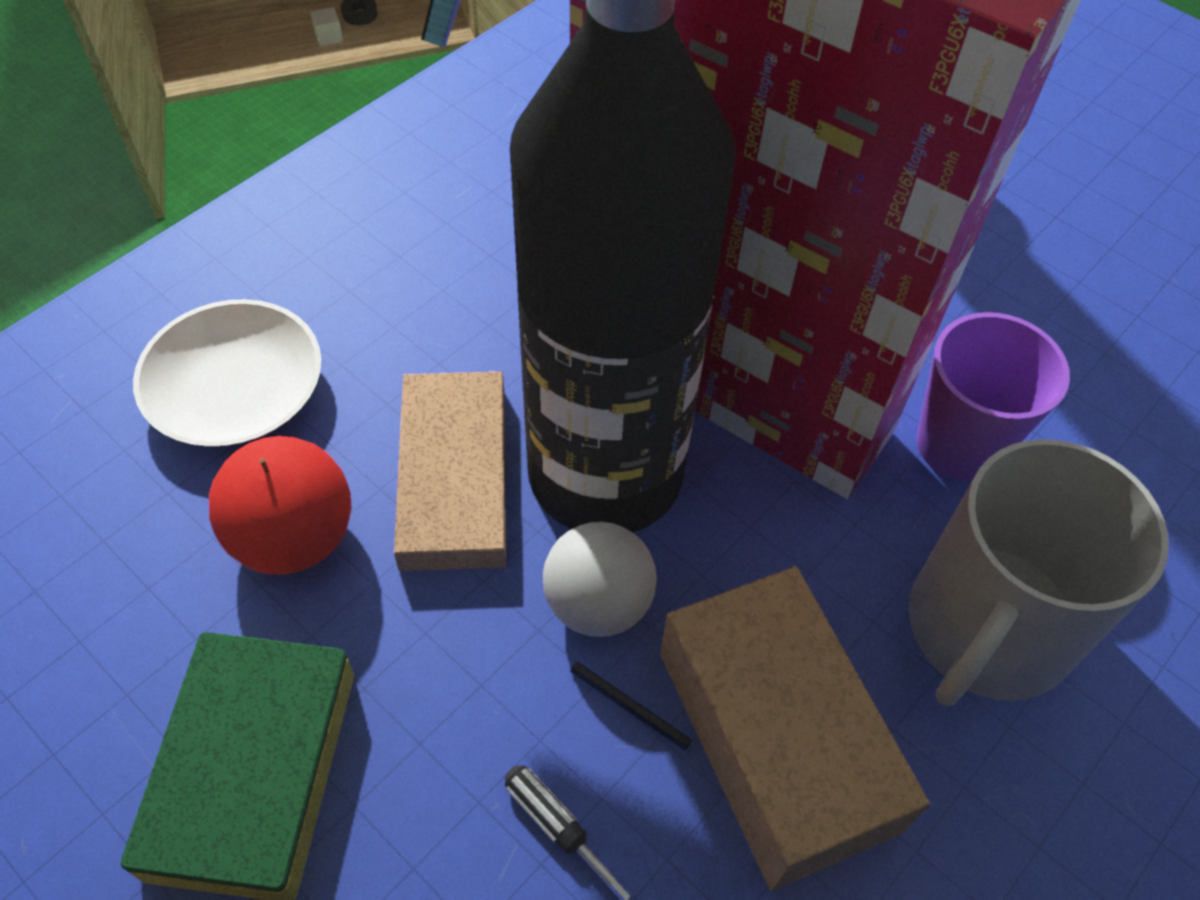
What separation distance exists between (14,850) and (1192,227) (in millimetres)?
775

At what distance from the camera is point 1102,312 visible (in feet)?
2.302

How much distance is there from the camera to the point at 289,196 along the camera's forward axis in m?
0.740

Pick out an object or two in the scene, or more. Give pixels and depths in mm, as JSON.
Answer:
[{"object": "cup", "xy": [992, 379], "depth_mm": 627}, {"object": "bowl", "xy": [227, 372], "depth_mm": 654}]

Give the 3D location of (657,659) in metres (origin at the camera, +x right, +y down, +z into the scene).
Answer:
(0.029, 0.106, 0.566)

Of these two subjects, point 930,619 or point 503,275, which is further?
point 503,275

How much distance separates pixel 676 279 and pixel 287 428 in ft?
0.956

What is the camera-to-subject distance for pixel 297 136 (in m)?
2.013

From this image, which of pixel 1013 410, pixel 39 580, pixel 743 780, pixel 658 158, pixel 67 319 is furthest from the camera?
pixel 67 319

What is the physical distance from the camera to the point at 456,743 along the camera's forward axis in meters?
0.540

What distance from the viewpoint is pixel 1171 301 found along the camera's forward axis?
708 mm

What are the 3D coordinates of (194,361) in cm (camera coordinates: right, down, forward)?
(-23.8, -5.2, 65.7)

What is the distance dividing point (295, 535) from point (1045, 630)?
350 mm

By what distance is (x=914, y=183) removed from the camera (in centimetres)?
44.2

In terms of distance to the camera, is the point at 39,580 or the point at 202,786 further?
the point at 39,580

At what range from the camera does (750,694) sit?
505mm

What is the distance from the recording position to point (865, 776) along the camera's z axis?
486 mm

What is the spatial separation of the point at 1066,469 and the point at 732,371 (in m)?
0.174
